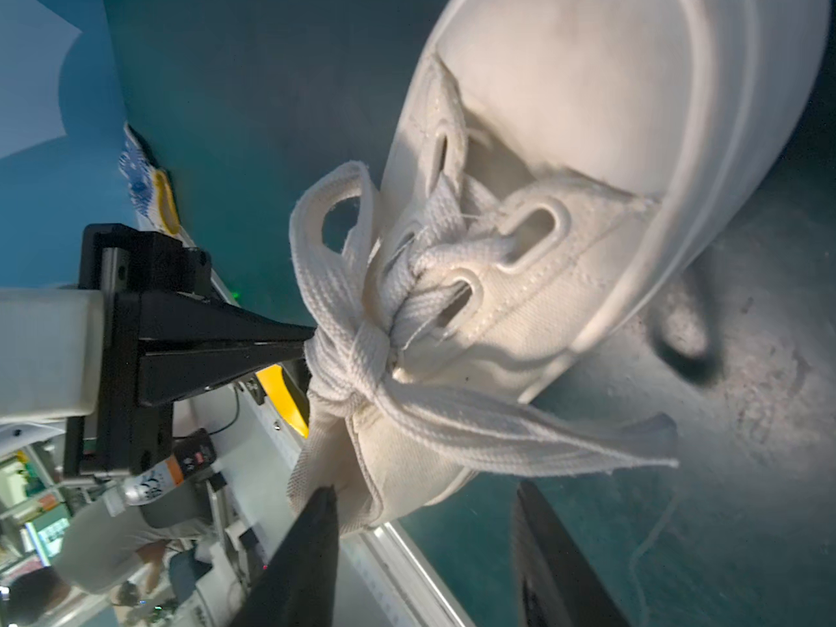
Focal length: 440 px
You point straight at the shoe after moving two inches to the right and three inches up.
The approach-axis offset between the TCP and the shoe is one inch.
